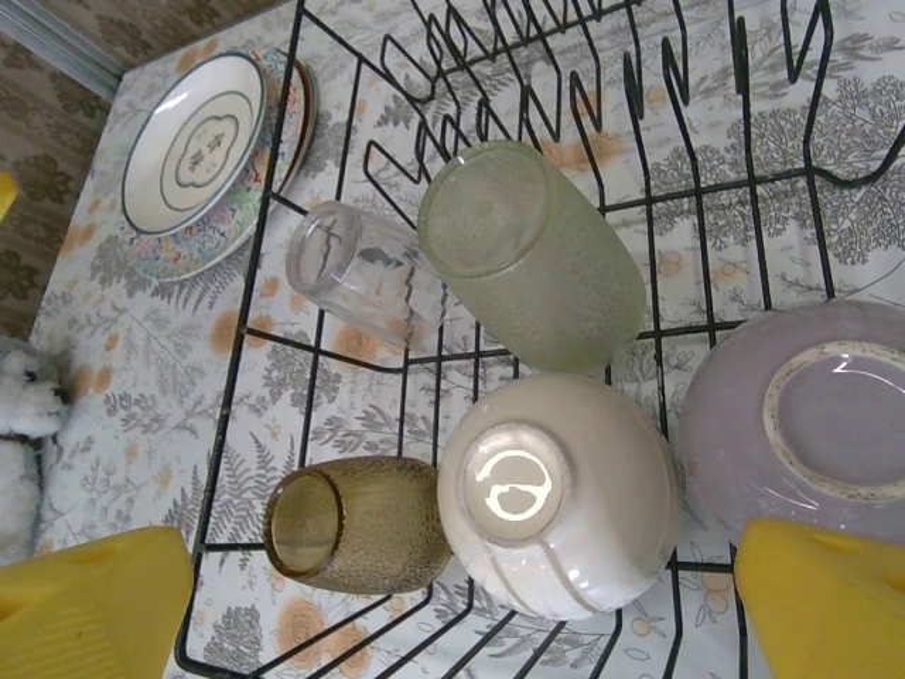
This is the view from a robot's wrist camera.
What's the lateral misalignment of the cream bowl near x=559, y=495 relative to the jaws? In m, please.

For the cream bowl near x=559, y=495: 0.039 m to the right.

How far forward until the jaws are level with the cream bowl near x=559, y=495? In m, please.

Something like 0.098 m.

